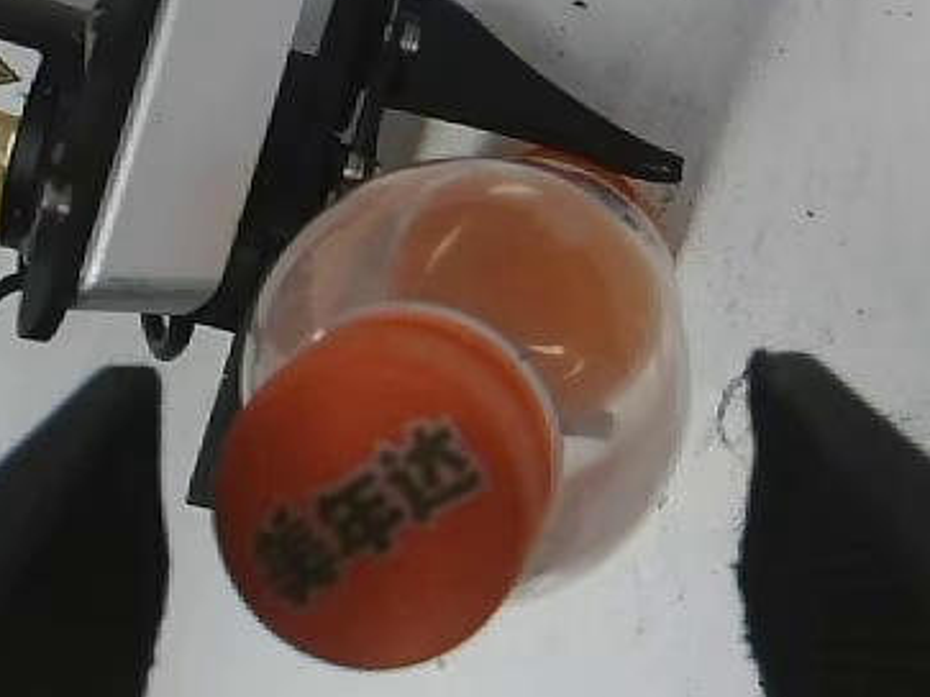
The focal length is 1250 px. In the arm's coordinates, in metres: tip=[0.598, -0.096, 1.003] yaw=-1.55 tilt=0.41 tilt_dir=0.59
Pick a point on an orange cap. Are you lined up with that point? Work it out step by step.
Orange cap: at (390, 465)
Going straight down, the gripper lands at: (454, 463)
Error right in the image ~ -0.004 m
Error up in the image ~ 0.002 m
Image right, in the arm's axes = (cos(yaw), sin(yaw)) = (cos(-1.55), sin(-1.55)) = (0.021, -1.000)
Image up, in the arm's axes = (-sin(yaw), cos(yaw)) = (1.000, 0.021)
Move = error right * image right + error up * image up = -0.004 * (0.021, -1.000) + 0.002 * (1.000, 0.021) = (0.002, 0.004) m
New position = tip + move = (0.598, -0.096) + (0.002, 0.004) = (0.600, -0.092) m
Distance to move = sqrt(0.002**2 + 0.004**2) = 0.004 m
Lined up (within 0.02 m)? 0.004 < 0.02, so yes
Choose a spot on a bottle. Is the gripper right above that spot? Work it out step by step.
Bottle: at (457, 426)
Going straight down, the gripper lands at: (454, 463)
Error right in the image ~ 0.002 m
Error up in the image ~ 0.005 m
Image right, in the arm's axes = (cos(yaw), sin(yaw)) = (cos(-1.55), sin(-1.55)) = (0.021, -1.000)
Image up, in the arm's axes = (-sin(yaw), cos(yaw)) = (1.000, 0.021)
Move = error right * image right + error up * image up = 0.002 * (0.021, -1.000) + 0.005 * (1.000, 0.021) = (0.005, -0.002) m
New position = tip + move = (0.598, -0.096) + (0.005, -0.002) = (0.603, -0.098) m
Distance to move = sqrt(0.005**2 + (-0.002)**2) = 0.005 m
Lined up (within 0.02 m)? 0.005 < 0.02, so yes
